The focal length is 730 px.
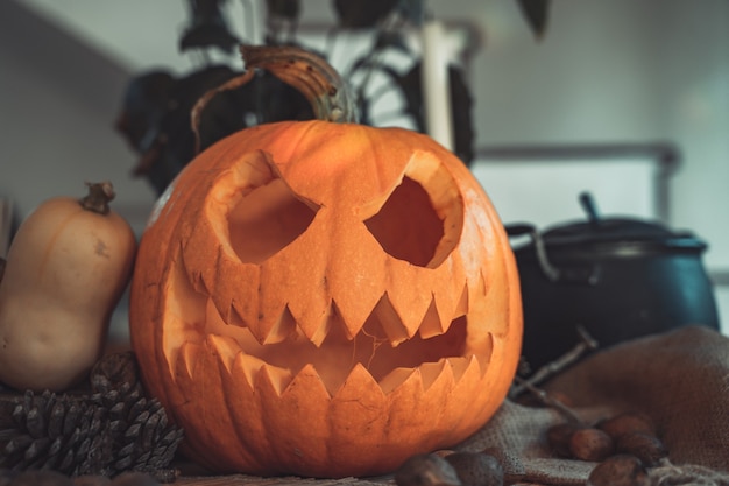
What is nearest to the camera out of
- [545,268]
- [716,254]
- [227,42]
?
[545,268]

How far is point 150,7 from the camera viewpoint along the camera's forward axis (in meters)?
2.12

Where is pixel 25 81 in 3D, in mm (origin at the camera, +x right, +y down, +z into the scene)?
(-970, -462, 2088)

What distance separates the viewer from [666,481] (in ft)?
2.16

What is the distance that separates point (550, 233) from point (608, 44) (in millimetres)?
1702

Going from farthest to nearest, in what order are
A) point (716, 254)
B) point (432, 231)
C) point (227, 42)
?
1. point (716, 254)
2. point (227, 42)
3. point (432, 231)

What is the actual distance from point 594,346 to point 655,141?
1.85 meters

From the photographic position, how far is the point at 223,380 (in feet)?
2.29

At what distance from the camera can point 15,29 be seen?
2.05 metres

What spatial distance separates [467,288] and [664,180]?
2221mm

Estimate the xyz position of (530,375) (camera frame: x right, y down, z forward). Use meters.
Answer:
(0.27, 0.21, 1.18)

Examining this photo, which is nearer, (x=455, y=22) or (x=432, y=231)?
(x=432, y=231)

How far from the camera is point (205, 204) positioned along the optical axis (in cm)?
74

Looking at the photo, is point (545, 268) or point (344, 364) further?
point (545, 268)

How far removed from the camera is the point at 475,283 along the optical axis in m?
0.75

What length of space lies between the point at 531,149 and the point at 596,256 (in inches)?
64.7

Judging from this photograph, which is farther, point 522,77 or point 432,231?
point 522,77

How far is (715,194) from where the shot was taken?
8.70 feet

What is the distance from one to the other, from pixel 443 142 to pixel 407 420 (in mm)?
647

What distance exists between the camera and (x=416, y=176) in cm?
79

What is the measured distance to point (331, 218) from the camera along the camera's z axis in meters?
0.71

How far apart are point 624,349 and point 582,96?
1877 millimetres

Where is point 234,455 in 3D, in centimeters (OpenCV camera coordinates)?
(-13, 21, 73)
